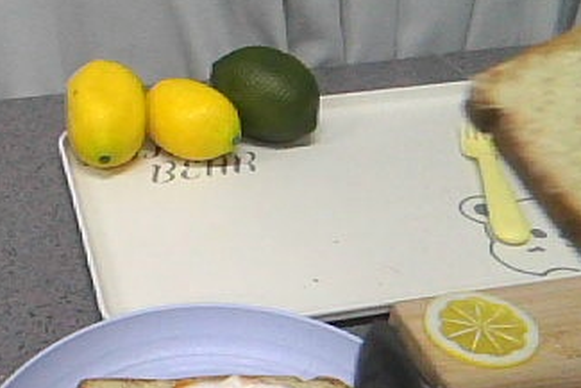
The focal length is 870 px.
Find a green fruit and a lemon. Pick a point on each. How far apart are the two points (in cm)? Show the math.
Green fruit: at (270, 86), depth ≈ 63.7 cm
Lemon: at (102, 92), depth ≈ 61.9 cm
Offset in the image plane ≈ 12.1 cm
Depth offset = 63.7 - 61.9 = 1.8 cm
Distance = √(offset in the image plane² + depth offset²) = √(12.1² + 1.8²) = 12.2 cm
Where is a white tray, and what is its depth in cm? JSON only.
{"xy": [345, 222], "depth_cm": 58.2}
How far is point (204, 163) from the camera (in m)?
0.652
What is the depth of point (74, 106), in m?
0.627
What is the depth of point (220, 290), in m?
0.524
